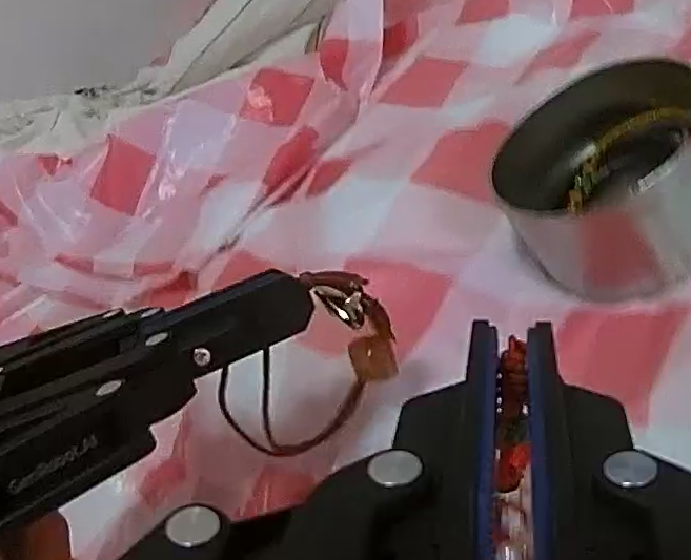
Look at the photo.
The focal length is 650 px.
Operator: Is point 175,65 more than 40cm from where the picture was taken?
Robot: yes
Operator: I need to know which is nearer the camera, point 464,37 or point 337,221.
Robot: point 337,221
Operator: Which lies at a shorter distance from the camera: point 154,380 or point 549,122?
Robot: point 154,380
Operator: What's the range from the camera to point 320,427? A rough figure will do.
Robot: 26cm
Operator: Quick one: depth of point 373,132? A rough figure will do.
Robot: 44cm
